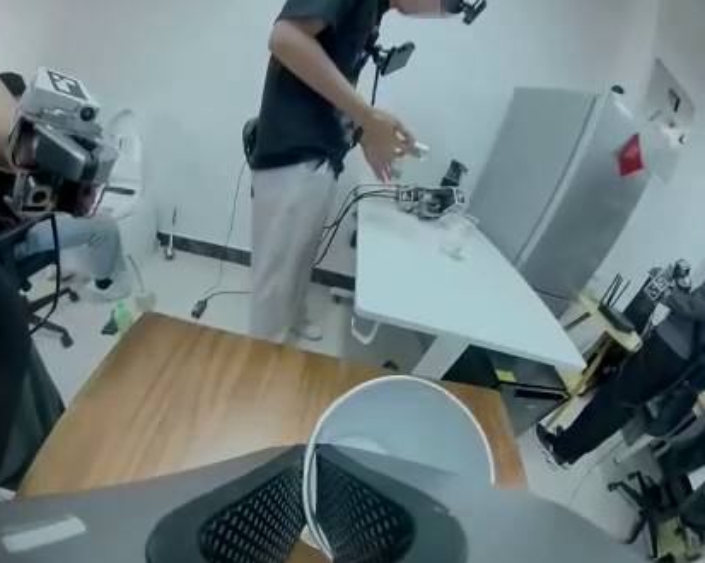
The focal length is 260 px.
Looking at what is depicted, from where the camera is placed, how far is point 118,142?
1.24 meters

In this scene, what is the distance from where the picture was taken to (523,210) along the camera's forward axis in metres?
0.99

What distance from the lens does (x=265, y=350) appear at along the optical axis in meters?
0.34

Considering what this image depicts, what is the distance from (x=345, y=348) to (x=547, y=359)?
101.3 centimetres

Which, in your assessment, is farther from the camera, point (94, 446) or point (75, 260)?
point (75, 260)

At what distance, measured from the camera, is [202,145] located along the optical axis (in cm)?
131.8

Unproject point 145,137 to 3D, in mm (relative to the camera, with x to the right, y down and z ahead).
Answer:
(-1250, -971, 1249)

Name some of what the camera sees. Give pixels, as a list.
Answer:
- held cup (403, 427)

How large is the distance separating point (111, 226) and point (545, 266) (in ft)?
6.86

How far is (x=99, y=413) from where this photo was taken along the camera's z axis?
0.18m

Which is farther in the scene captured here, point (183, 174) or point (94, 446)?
point (183, 174)

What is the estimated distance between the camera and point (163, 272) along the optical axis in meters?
1.47

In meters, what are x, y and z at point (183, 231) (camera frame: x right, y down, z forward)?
(-1.180, -0.393, 1.606)

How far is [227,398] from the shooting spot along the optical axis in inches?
10.23

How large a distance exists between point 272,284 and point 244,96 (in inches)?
43.48

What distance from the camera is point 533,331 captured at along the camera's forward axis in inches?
21.65

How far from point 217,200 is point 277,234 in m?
1.05

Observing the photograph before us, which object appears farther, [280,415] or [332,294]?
[332,294]
